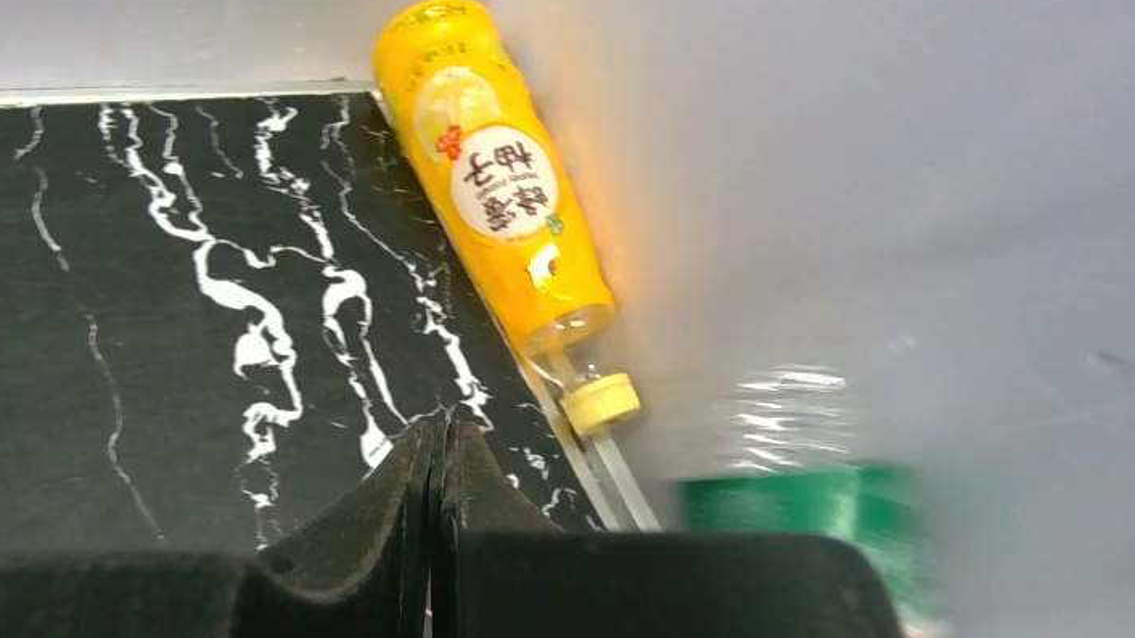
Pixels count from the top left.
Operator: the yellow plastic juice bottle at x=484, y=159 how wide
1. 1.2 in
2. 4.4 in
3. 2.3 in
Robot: 3.
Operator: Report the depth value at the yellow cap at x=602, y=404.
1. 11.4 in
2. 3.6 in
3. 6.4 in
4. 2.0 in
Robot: 1.
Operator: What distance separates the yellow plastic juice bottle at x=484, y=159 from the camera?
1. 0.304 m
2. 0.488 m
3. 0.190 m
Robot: 1.
